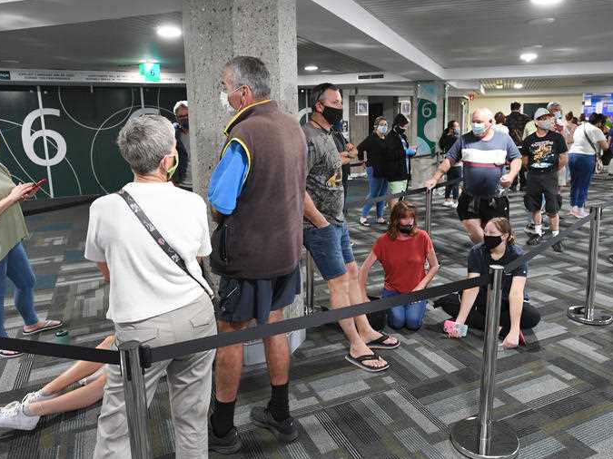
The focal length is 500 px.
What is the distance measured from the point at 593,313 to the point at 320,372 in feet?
7.46

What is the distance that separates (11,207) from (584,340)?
3.98 metres

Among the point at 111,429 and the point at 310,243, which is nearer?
the point at 111,429

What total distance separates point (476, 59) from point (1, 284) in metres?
9.53

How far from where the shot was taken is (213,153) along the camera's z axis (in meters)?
2.96

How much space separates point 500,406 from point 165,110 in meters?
11.3

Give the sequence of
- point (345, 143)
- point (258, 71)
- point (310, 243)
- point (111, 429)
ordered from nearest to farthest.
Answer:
point (111, 429), point (258, 71), point (310, 243), point (345, 143)

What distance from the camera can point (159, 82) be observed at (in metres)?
10.7

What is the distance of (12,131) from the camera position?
435 inches

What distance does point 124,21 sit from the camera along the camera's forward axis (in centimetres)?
599

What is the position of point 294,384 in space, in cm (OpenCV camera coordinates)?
(-7, 90, 291)

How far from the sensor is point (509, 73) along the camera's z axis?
11556mm

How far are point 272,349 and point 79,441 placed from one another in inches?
41.0

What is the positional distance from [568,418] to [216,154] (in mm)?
2376

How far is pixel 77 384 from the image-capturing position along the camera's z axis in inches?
112

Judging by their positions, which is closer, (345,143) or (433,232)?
(345,143)

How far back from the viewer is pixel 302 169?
2184mm

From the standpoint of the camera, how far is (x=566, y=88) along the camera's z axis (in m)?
19.9

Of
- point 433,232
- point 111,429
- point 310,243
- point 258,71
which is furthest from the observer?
point 433,232

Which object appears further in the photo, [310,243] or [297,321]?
[310,243]

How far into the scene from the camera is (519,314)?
3.25m

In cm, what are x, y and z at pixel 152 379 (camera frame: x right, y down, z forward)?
(-52, 50, 168)

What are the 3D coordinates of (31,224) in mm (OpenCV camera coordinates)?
(-4572, -83, 8361)
